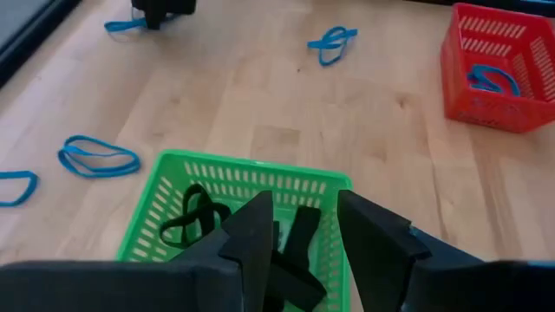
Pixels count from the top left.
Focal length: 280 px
What would it take, sideways and vertically, for the arm to point at the red basket seen at [501, 39]? A rough figure will do.
Answer: 27 cm to the right and 8 cm up.
does the gripper need to shift left to line up with the green basket seen at [234, 178]
Reply YES or NO.
Answer: YES.
